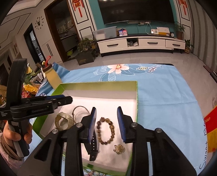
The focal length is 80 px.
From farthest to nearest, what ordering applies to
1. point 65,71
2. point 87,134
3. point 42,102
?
1. point 65,71
2. point 42,102
3. point 87,134

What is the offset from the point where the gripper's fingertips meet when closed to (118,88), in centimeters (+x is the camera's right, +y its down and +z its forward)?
(3.0, -3.7, 10.0)

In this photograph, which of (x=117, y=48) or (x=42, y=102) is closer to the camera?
(x=42, y=102)

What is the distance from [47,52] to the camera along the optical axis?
84.92 inches

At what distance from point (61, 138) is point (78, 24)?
89.01 inches

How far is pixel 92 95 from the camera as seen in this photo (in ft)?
0.926

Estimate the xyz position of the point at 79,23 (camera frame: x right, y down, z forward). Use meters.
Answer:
(-0.667, -1.576, 1.486)

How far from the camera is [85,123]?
0.086 metres

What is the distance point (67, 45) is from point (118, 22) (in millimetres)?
2122

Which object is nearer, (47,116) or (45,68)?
(47,116)

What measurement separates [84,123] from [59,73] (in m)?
0.484

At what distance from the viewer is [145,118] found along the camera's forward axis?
0.195 metres

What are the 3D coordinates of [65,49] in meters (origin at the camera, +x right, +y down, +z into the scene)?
(-1.537, -1.406, 2.545)

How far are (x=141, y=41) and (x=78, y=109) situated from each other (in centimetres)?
168.4

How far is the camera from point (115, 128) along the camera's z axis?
0.640ft

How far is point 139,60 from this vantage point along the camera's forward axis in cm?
135.5

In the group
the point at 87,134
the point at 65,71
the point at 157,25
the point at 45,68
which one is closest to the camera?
the point at 87,134

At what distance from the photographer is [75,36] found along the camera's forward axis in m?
3.016

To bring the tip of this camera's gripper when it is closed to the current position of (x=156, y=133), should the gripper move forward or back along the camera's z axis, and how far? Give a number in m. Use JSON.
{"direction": "back", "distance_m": 0.068}

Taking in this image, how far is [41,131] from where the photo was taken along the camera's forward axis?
18.3cm

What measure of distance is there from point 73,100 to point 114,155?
0.248 metres

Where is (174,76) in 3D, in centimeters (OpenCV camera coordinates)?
(29.0, -4.9, 27.2)

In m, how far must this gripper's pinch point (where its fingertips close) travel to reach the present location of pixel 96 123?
0.113

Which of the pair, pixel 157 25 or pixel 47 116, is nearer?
pixel 47 116

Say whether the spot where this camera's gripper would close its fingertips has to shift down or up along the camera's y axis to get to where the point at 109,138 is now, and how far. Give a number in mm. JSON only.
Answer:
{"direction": "down", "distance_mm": 86}

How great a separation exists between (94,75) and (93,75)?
0.039ft

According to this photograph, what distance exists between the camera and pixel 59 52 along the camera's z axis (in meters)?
2.150
